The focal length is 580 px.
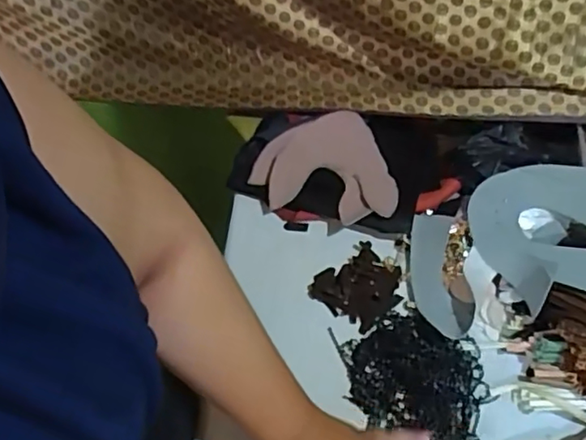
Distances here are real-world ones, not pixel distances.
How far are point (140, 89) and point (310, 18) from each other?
0.288 metres

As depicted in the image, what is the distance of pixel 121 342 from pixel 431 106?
629 millimetres

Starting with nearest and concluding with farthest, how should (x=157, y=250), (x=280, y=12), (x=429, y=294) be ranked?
(x=157, y=250) → (x=429, y=294) → (x=280, y=12)

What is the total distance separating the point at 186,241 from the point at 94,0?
0.543m

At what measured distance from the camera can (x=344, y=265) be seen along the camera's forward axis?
0.729 metres

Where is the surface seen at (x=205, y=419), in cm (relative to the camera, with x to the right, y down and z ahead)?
(-9.2, 20.9, 61.2)

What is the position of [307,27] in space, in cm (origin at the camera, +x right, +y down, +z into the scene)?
(2.0, -26.9, 81.4)

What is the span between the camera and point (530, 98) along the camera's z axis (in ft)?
2.606

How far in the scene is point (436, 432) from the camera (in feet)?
2.045

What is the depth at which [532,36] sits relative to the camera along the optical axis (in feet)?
2.444

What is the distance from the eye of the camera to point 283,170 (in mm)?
774

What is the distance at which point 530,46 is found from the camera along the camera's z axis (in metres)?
0.747

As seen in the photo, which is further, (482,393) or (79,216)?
(482,393)

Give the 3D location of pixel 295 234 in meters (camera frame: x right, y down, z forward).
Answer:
(0.003, 0.019, 0.763)

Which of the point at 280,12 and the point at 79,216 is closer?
the point at 79,216

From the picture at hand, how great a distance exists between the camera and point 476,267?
72.8cm

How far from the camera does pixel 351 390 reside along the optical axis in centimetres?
64.8

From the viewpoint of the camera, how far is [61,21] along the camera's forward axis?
0.854 metres

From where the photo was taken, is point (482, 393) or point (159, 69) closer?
point (482, 393)

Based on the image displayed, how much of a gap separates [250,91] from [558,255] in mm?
498

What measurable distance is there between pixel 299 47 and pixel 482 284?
42.1cm

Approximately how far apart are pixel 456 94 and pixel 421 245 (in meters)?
0.228

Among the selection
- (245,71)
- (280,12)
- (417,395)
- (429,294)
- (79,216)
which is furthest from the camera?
(245,71)
